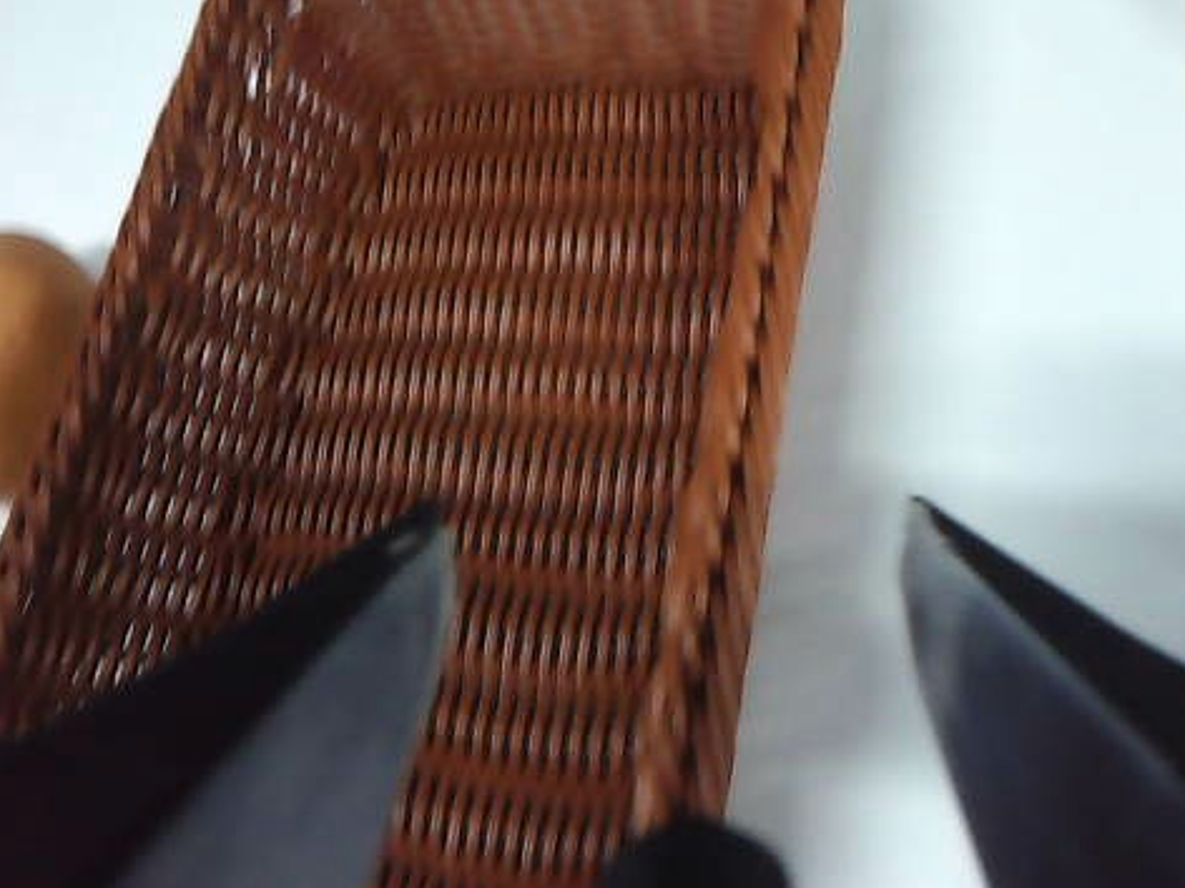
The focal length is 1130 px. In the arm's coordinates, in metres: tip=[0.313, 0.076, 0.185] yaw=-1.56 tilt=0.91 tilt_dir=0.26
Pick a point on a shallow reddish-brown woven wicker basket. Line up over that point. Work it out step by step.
Shallow reddish-brown woven wicker basket: at (465, 239)
Where the gripper would land: (895, 767)
Offset right in the picture ≈ -0.115 m
Offset up in the picture ≈ 0.151 m
Picture right, in the arm's axes = (cos(yaw), sin(yaw)) = (cos(-1.56), sin(-1.56)) = (0.011, -1.000)
Picture up, in the arm's axes = (-sin(yaw), cos(yaw)) = (1.000, 0.011)
Move = offset right · picture right + offset up · picture up = -0.115 · (0.011, -1.000) + 0.151 · (1.000, 0.011) = (0.150, 0.117) m
New position = tip + move = (0.313, 0.076) + (0.150, 0.117) = (0.463, 0.193) m
Length of the move = √(0.150² + 0.117²) = 0.190 m
Lined up already (within 0.02 m)? 0.190 ≥ 0.02, so no
